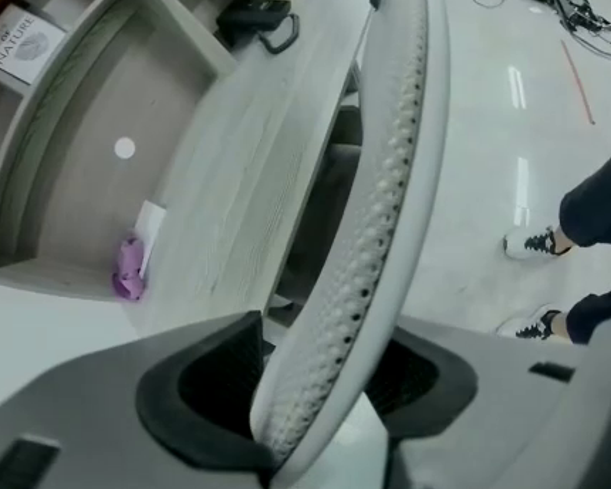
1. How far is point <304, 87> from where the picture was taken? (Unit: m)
0.307 meters
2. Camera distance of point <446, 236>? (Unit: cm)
79.2 centimeters
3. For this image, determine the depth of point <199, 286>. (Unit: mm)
334 millimeters
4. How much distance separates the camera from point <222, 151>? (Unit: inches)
14.7 inches
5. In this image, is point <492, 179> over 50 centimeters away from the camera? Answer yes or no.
yes
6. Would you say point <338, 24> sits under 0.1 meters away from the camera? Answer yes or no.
no
